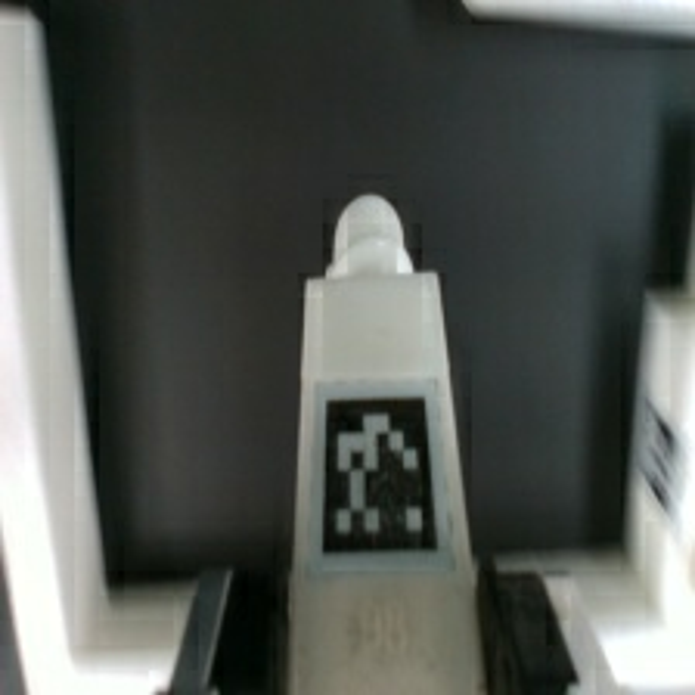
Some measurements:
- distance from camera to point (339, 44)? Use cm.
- 19.4 cm.
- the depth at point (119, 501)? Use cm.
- 22.6 cm.
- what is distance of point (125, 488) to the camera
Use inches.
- 8.9 in.
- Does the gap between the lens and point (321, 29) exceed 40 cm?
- No.
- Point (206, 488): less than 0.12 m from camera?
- No.
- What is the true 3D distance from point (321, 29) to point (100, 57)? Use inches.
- 3.5 in.
